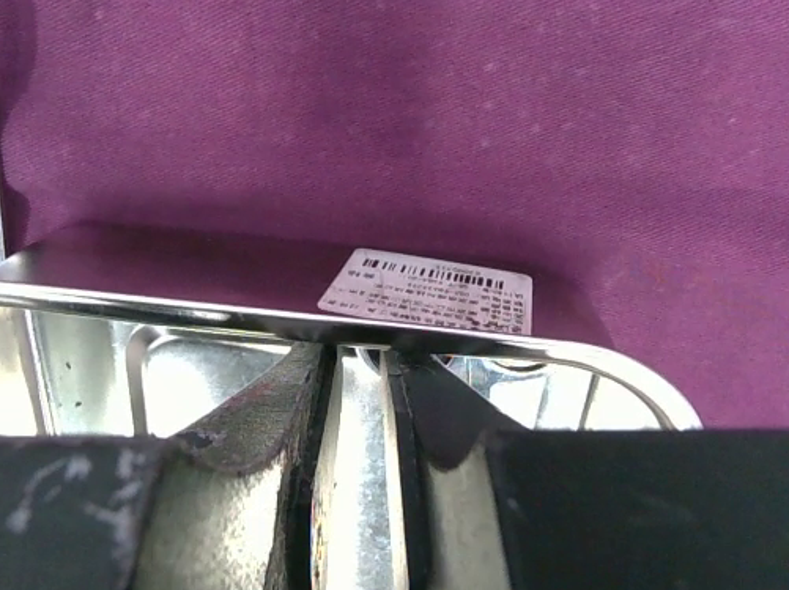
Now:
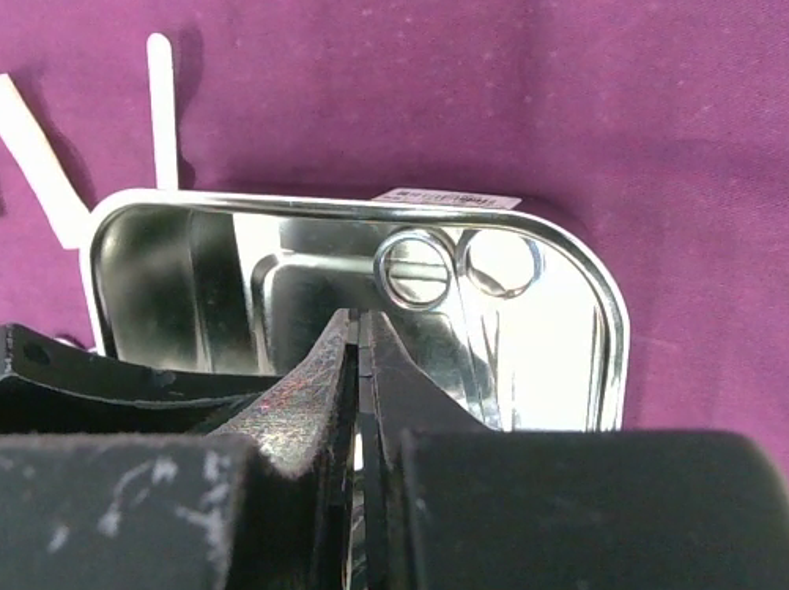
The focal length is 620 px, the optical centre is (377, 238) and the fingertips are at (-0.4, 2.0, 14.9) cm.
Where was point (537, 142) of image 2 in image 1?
[549, 186]
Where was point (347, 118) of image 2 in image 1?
[279, 139]
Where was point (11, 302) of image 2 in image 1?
out of view
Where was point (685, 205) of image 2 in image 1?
[721, 269]
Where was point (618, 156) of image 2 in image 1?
[648, 209]
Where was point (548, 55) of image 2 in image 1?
[573, 73]
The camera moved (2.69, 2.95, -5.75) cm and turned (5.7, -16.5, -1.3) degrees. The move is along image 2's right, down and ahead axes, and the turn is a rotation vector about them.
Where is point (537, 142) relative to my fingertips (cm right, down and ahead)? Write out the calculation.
In image 1: (549, 186)
Lens distortion: small
Without the rotation = (549, 186) rotated by (-5.7, 16.5, 1.3) degrees = (764, 252)
Shift in x = 764 − 537 = 227 px
Pixels from centre = 764 − 377 = 387 px
Depth = (focal length × move right − pixels from centre × move ahead) ÷ shift = (620 × 2.69 − 387 × (-5.75)) ÷ 227 = (1667.8 − (-2225.25)) ÷ 227 = 3893.05 ÷ 227 = 17.2 cm
Right of the camera = (x − centre x) × depth ÷ focal length = (537 − 377) × 17.2 ÷ 620 = 4.4 cm
Down from the camera = (y − centre y) × depth ÷ focal length = (142 − 238) × 17.2 ÷ 620 = -2.7 cm
Offset = (right, down, depth) − fingertips = (4.4, -2.7, 17.2) − (-0.4, 2.0, 14.9) = (4.8, -4.7, 2.3) cm
Between the fingers? no
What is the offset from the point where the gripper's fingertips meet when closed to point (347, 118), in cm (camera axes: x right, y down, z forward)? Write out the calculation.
In image 1: (279, 139)
Lens distortion: small
Without the rotation = (279, 139) rotated by (-5.7, 16.5, 1.3) degrees = (461, 202)
Shift in x = 461 − 347 = 114 px
Pixels from centre = 461 − 377 = 84 px
Depth = (focal length × move right − pixels from centre × move ahead) ÷ shift = (620 × 2.69 − 84 × (-5.75)) ÷ 114 = (1667.8 − (-483)) ÷ 114 = 2150.8 ÷ 114 = 18.9 cm
Right of the camera = (x − centre x) × depth ÷ focal length = (347 − 377) × 18.9 ÷ 620 = -0.9 cm
Down from the camera = (y − centre y) × depth ÷ focal length = (118 − 238) × 18.9 ÷ 620 = -3.7 cm
Offset = (right, down, depth) − fingertips = (-0.9, -3.7, 18.9) − (-0.4, 2.0, 14.9) = (-0.5, -5.7, 4.0) cm
Between the fingers? no
